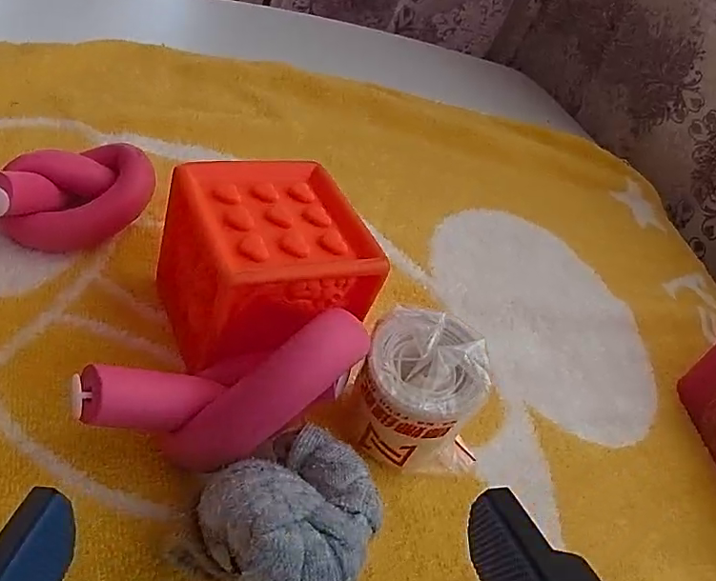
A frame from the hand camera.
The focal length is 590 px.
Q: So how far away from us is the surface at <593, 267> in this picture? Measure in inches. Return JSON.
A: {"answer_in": 13.4}
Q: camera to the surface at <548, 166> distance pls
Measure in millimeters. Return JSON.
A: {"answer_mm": 415}
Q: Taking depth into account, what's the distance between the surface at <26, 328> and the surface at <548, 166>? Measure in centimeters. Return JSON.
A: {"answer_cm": 36.7}
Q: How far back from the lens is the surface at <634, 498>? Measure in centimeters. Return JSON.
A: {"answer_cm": 21.9}
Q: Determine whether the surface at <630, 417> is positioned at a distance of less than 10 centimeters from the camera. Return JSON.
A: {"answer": false}
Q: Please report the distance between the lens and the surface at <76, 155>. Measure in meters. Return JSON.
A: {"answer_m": 0.197}
